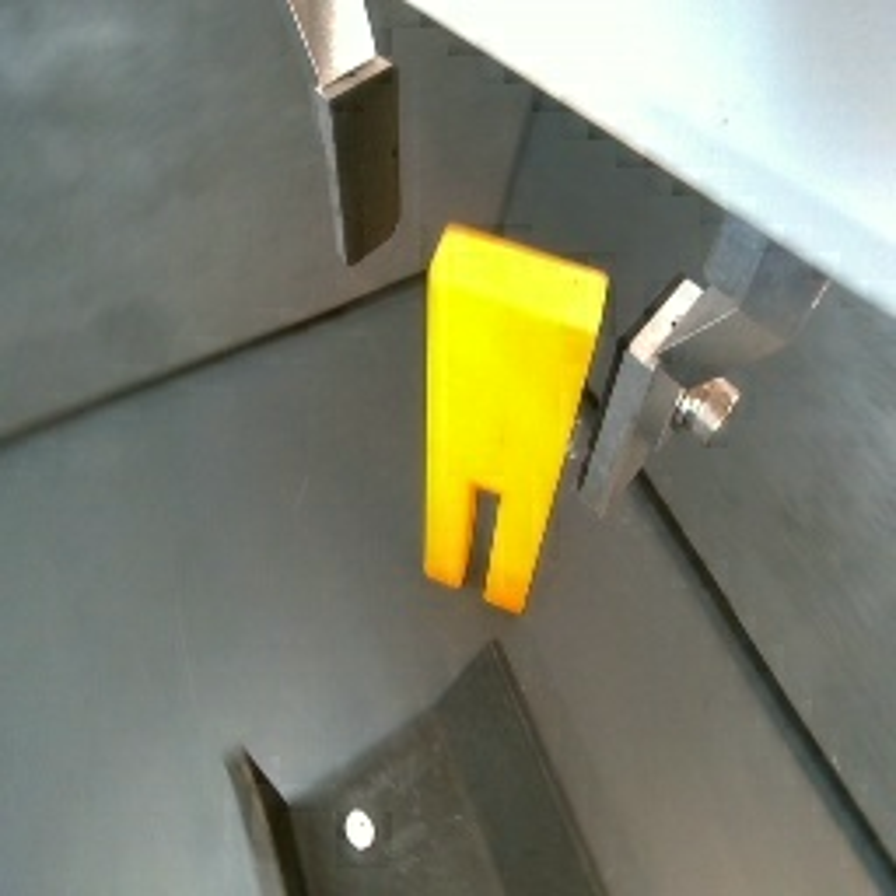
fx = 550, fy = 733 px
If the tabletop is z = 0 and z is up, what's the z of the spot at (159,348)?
1.7 centimetres
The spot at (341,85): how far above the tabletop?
19.8 centimetres
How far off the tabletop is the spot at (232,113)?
8.3 centimetres
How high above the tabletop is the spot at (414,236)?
2.3 centimetres
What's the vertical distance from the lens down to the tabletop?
26.1 centimetres
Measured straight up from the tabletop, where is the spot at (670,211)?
7.1 centimetres
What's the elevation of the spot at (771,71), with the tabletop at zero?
23.0 centimetres
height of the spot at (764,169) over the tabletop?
22.2 centimetres
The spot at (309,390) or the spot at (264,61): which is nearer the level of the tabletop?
The spot at (309,390)
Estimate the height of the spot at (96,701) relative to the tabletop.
0.0 centimetres
